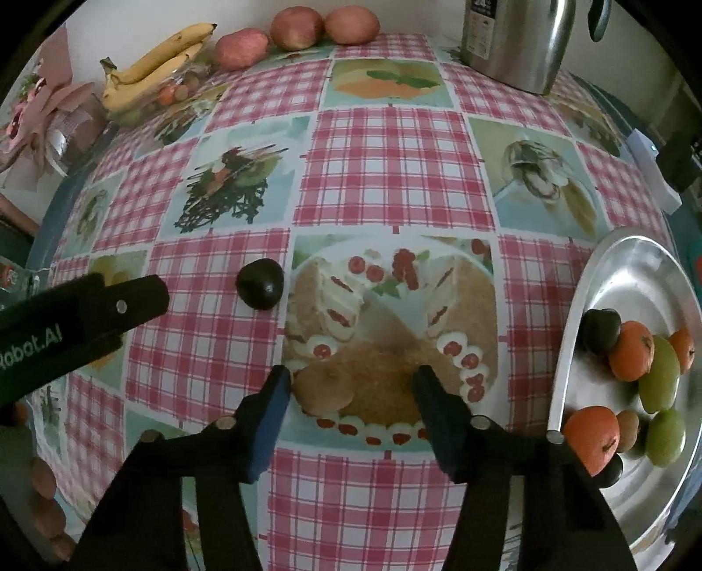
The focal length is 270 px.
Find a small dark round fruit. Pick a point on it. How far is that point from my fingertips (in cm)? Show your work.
Where the fingertips would meet: at (352, 376), depth: about 12.9 cm
Small dark round fruit: at (259, 280), depth: about 12.8 cm
Ahead = object depth - fingertip depth = 12.8 - 12.9 = -0.1 cm
Right of the fingertips: about -4.6 cm
Down from the fingertips: about -4.7 cm
Straight-line distance = sqrt(ahead^2 + right^2 + down^2) = sqrt((-0.1)^2 + (-4.6)^2 + (-4.7)^2) = 6.6 cm
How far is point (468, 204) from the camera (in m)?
0.147
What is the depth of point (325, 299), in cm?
14.1
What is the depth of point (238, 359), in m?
0.137
